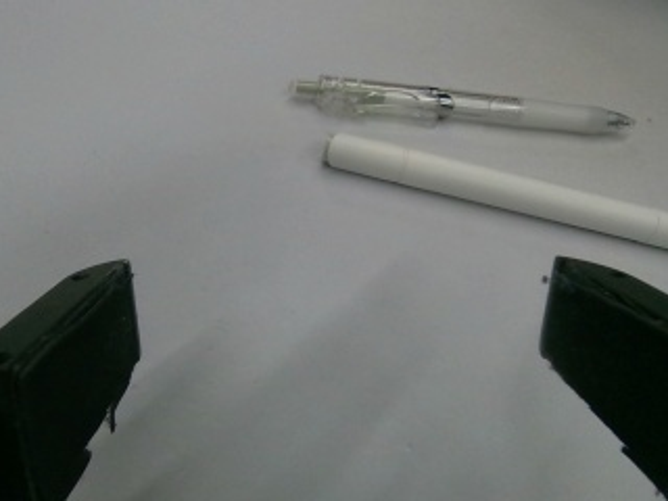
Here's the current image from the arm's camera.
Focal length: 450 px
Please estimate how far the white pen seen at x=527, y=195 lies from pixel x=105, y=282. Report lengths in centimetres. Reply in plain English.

The actual distance between the white pen seen at x=527, y=195 and pixel x=105, y=282 is close to 14.1 cm.

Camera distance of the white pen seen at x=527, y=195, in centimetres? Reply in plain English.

The distance from the camera to the white pen seen at x=527, y=195 is 16.4 cm.

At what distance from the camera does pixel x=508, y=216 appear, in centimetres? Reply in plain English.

Measured from the camera, pixel x=508, y=216 is 17.1 cm away.

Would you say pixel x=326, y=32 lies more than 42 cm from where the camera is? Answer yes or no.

No

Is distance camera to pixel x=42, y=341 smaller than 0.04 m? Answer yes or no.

No

